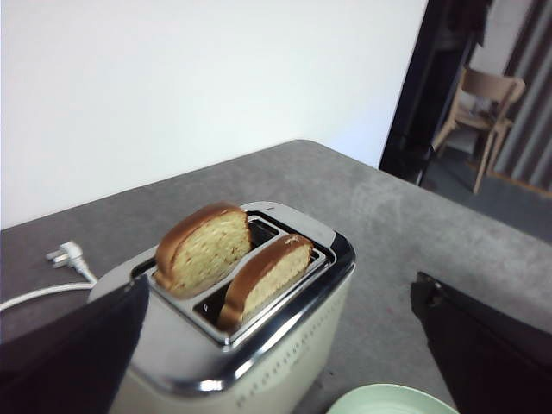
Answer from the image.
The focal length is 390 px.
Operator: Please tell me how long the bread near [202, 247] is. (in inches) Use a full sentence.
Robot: The maximum extent of the bread near [202, 247] is roughly 4.2 inches.
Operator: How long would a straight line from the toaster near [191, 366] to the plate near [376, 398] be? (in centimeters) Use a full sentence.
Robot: Going straight from the toaster near [191, 366] to the plate near [376, 398] covers 27.4 centimeters.
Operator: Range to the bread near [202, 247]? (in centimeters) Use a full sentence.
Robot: The bread near [202, 247] appears at a camera distance of 35.5 centimeters.
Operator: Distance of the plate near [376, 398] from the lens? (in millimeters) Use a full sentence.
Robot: From the viewpoint of this photo, the plate near [376, 398] is 457 millimeters away.
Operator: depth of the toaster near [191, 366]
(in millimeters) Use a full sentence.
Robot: Relative to the camera, the toaster near [191, 366] sits at a depth of 275 millimeters.
